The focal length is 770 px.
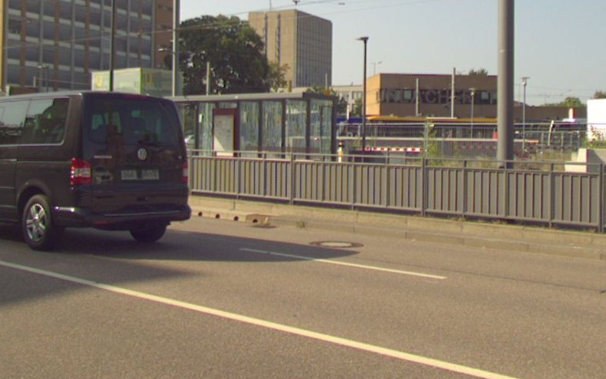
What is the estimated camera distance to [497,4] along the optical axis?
11.6 m

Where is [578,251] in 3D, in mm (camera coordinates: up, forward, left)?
(-787, 10365, -3654)

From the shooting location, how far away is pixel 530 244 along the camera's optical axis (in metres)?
10.9

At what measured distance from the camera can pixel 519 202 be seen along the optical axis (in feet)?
37.7

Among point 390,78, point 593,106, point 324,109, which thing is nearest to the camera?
point 324,109

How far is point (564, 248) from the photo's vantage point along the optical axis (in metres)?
10.5

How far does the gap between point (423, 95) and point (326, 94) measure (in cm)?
4571

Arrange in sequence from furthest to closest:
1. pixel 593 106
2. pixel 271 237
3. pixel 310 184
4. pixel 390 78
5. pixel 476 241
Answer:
pixel 390 78 > pixel 593 106 > pixel 310 184 > pixel 271 237 > pixel 476 241

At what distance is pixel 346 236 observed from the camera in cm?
1262

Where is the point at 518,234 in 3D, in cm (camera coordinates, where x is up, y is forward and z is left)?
(-63, 1138, -315)

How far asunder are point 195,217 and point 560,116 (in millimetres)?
74514

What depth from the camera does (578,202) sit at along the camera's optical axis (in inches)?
430

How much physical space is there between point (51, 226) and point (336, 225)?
5.47 metres

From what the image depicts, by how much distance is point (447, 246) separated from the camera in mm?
11420

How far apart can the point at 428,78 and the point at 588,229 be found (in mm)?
66523

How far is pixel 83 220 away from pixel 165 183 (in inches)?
39.4

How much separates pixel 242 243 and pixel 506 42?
4936mm

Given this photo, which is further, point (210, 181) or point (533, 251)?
point (533, 251)

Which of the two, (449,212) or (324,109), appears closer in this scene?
(449,212)

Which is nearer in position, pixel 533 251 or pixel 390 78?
pixel 533 251

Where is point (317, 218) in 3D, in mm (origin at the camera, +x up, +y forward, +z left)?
(-493, 13791, -255)

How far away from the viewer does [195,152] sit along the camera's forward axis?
30.6 ft

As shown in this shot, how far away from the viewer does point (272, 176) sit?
14.6m
